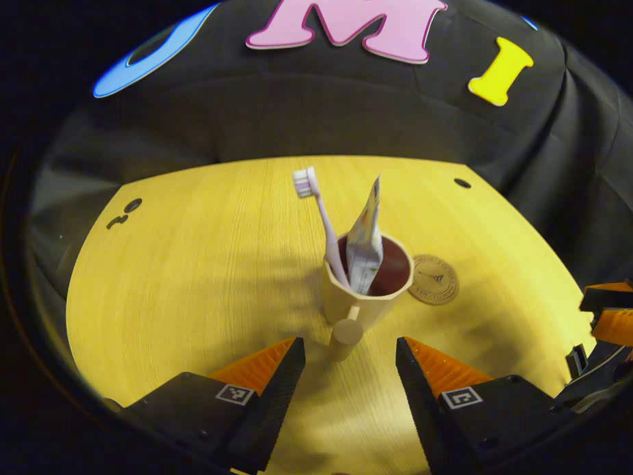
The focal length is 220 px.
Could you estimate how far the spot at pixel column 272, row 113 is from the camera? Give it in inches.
The camera is 14.7 in from the spot at pixel column 272, row 113.
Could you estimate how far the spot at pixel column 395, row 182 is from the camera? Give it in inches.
The camera is 17.8 in from the spot at pixel column 395, row 182.
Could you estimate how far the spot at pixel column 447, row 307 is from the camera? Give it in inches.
The camera is 9.4 in from the spot at pixel column 447, row 307.
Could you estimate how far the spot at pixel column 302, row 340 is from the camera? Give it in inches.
The camera is 5.4 in from the spot at pixel column 302, row 340.
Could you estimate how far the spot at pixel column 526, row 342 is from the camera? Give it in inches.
The camera is 6.9 in from the spot at pixel column 526, row 342.
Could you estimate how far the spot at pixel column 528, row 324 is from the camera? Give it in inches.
The camera is 7.7 in from the spot at pixel column 528, row 324.
